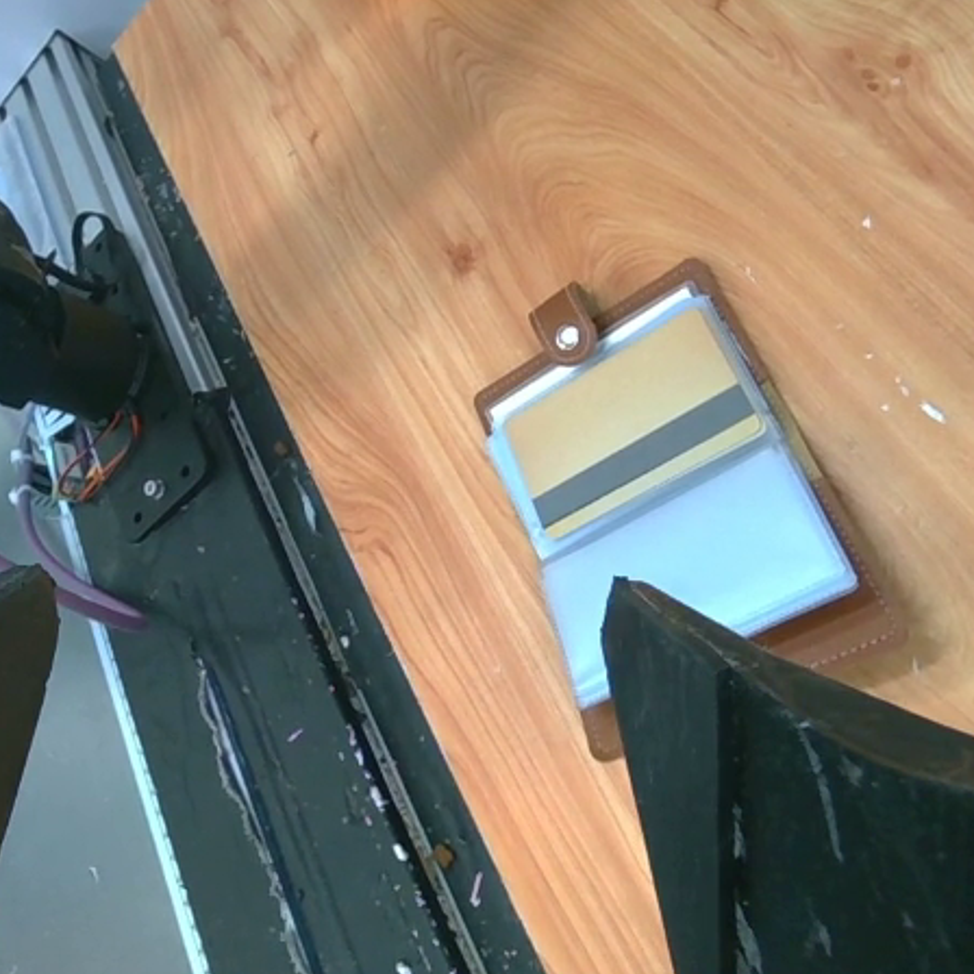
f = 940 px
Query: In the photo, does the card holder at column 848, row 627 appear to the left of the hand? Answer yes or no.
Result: No.
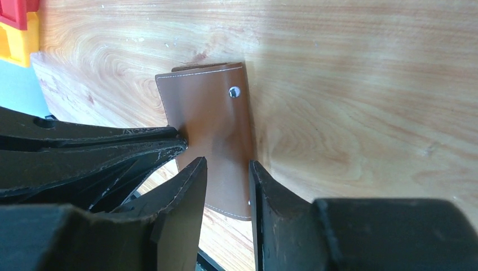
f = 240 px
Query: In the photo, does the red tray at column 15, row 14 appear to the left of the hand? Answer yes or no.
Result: Yes.
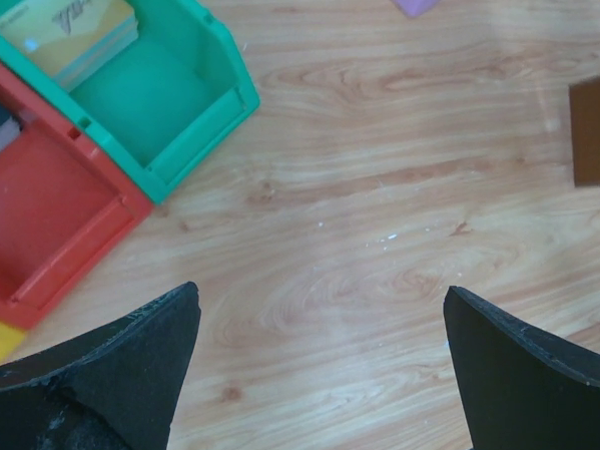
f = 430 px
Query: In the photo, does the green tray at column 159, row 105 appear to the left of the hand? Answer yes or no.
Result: Yes.
